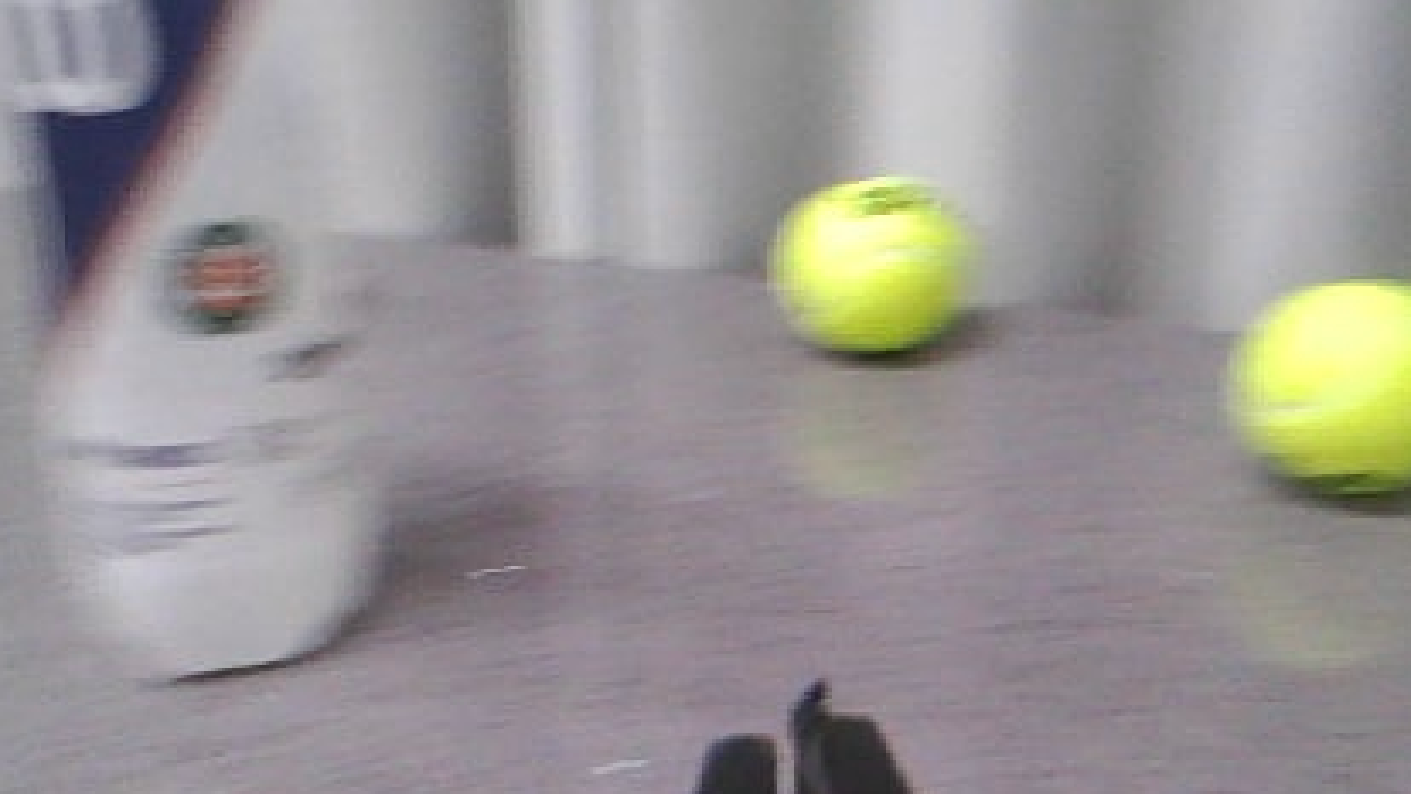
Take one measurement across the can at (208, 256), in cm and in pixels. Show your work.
True size ≈ 6.6 cm
Opposite edges: (47, 278), (331, 241)
Size in the image = sqrt((331 - 47)^2 + (278 - 241)^2) = 286 px
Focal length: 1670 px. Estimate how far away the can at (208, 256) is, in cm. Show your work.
Depth = focal length * true size / size in the image = 1670 * 6.6 / 286 = 38.5 cm
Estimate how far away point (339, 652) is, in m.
0.469
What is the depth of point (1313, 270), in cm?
66.1
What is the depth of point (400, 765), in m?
0.419
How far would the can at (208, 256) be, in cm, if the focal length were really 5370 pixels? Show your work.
Depth = focal length * true size / size in the image = 5370 * 6.6 / 286 = 123.9 cm
